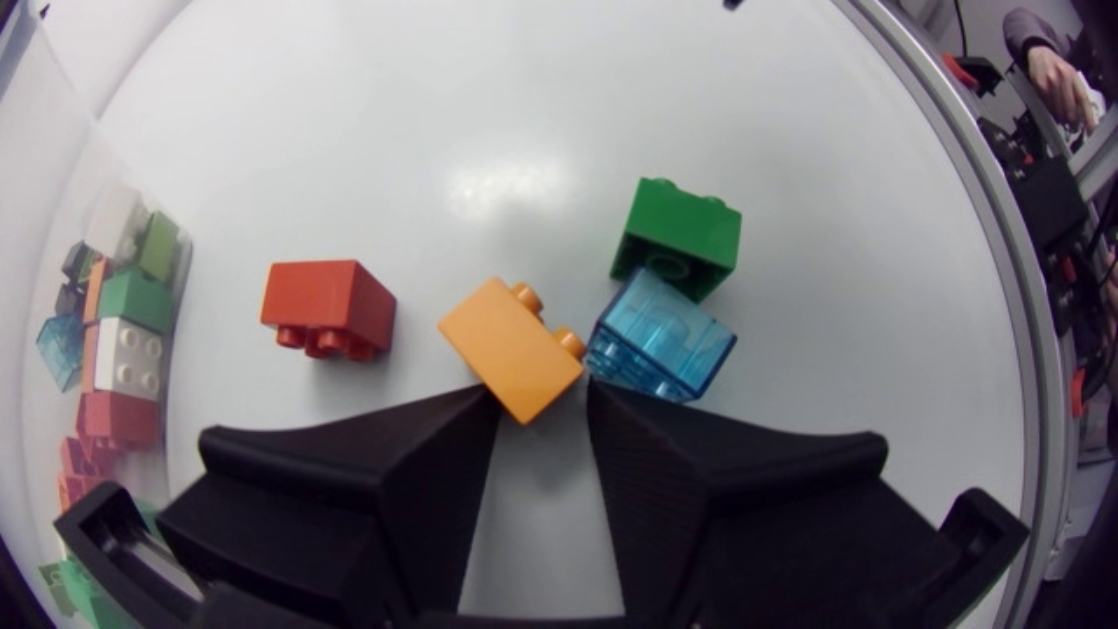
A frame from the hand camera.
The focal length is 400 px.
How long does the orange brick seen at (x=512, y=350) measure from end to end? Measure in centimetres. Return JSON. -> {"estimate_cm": 3}
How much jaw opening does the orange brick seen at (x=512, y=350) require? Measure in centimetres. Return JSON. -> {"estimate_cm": 2}
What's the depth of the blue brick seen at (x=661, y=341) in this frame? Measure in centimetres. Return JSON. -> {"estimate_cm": 9}
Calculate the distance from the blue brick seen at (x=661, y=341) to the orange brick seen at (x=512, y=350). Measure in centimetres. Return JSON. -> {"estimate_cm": 4}
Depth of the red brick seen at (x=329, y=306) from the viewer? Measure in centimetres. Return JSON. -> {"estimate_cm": 9}
